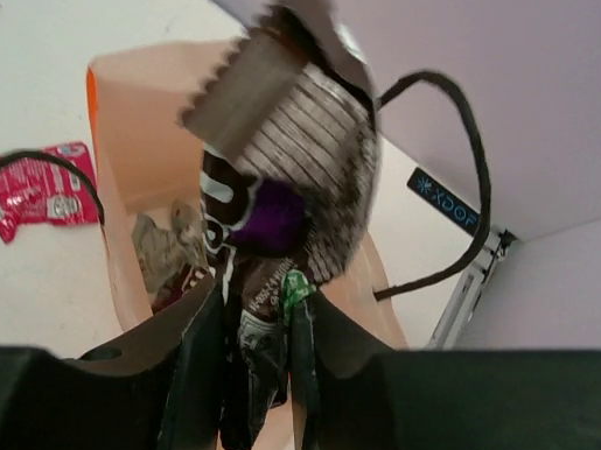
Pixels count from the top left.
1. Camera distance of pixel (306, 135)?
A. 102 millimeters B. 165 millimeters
A.
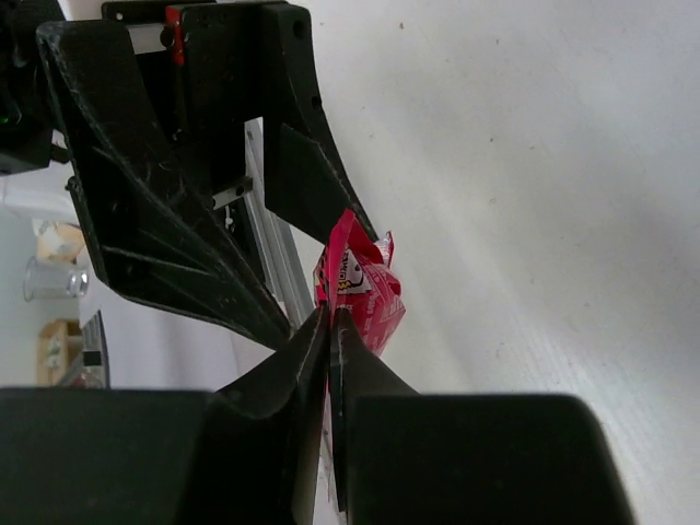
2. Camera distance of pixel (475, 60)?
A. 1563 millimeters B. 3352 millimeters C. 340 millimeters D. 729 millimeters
C.
